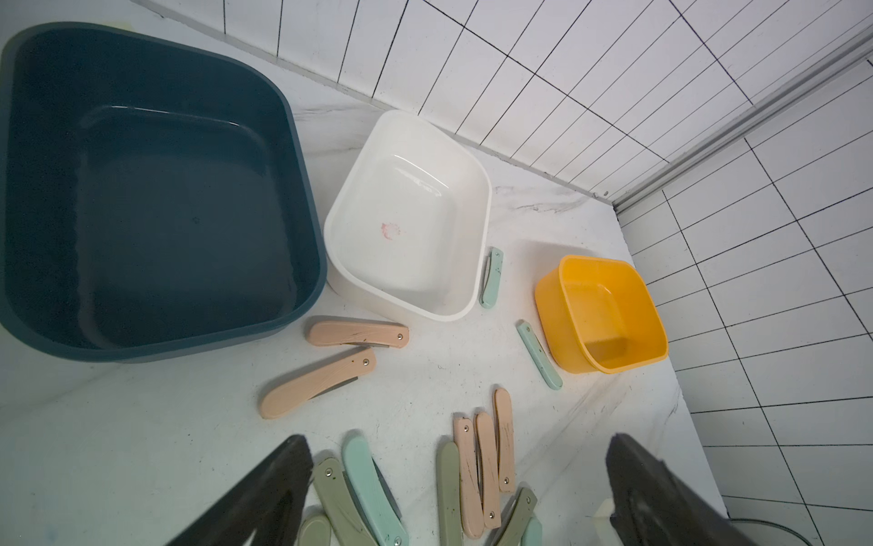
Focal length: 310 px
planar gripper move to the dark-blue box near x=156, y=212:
left: 24.5 centimetres, up: 1.7 centimetres
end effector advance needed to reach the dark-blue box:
18.6 centimetres
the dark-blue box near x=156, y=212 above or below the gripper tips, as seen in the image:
above
